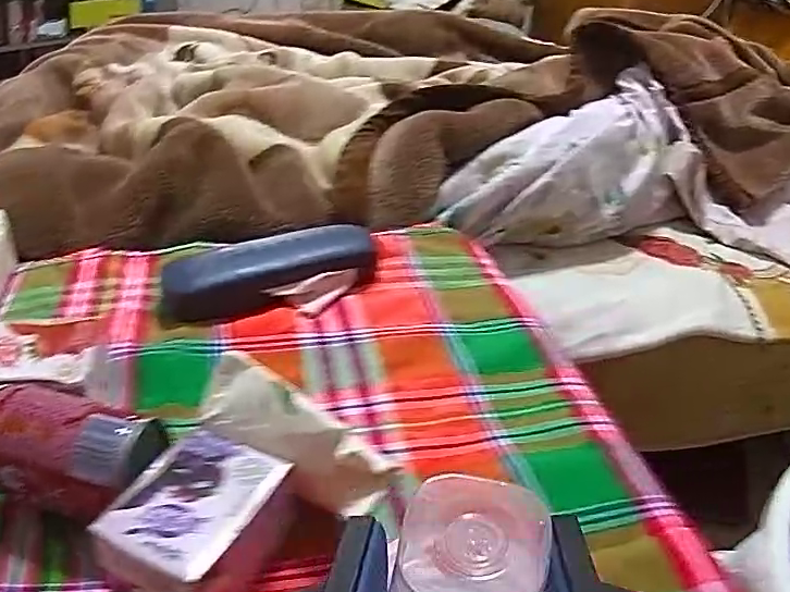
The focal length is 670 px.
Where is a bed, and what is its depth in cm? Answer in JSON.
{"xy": [748, 295], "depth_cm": 76.1}
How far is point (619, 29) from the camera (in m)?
0.92
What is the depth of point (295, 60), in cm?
103.3
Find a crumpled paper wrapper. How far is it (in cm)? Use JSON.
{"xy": [300, 424], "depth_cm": 25.3}
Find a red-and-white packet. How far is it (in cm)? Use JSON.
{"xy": [35, 348], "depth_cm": 29.0}
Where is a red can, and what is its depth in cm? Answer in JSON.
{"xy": [50, 442], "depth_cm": 23.0}
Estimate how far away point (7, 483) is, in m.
0.23
